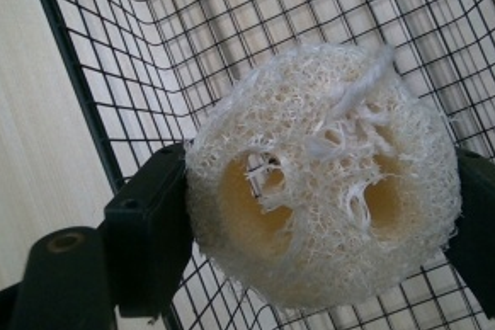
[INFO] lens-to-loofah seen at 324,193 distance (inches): 3
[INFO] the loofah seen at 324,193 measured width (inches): 2
